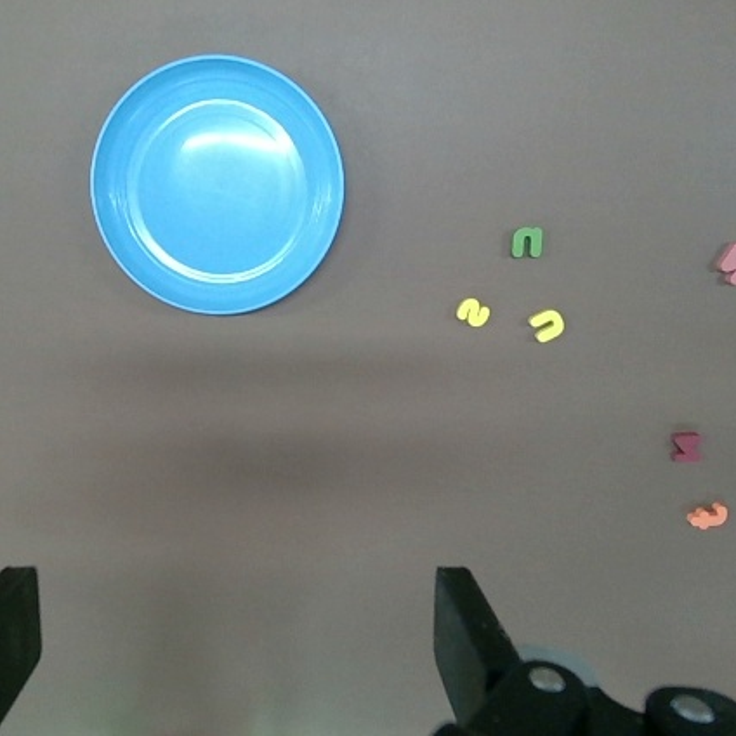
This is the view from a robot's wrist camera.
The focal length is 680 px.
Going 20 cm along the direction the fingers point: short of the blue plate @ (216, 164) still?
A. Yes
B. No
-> A.
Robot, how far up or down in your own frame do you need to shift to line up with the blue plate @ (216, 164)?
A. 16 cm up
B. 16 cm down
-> A.
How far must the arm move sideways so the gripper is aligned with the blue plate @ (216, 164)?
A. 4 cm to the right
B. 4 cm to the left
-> B.
